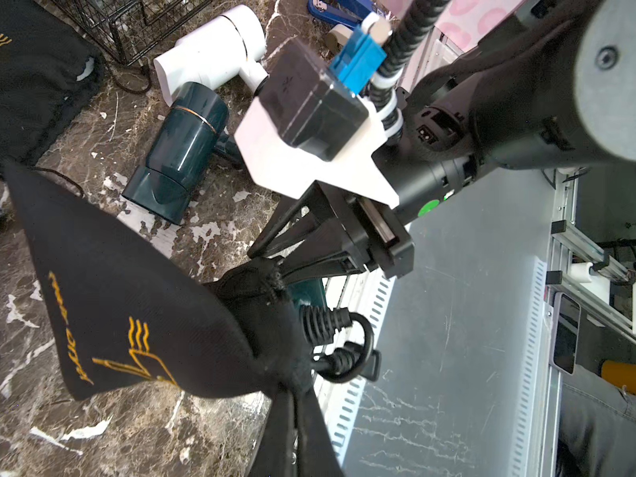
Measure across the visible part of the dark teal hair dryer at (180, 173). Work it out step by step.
Physical size ≈ 15.4 cm
Edges: (157, 215), (221, 100)
Size in the image = √((221 − 157)² + (215 − 100)²) = 132 px
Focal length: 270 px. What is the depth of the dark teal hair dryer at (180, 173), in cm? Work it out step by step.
Distance = focal length × physical size / size in the image = 270 × 15.4 / 132 = 31.5 cm
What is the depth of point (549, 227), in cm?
63.6
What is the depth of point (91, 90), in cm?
33.7
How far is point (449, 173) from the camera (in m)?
0.158
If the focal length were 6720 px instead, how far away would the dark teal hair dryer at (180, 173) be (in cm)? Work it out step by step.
Distance = focal length × physical size / size in the image = 6720 × 15.4 / 132 = 784.0 cm
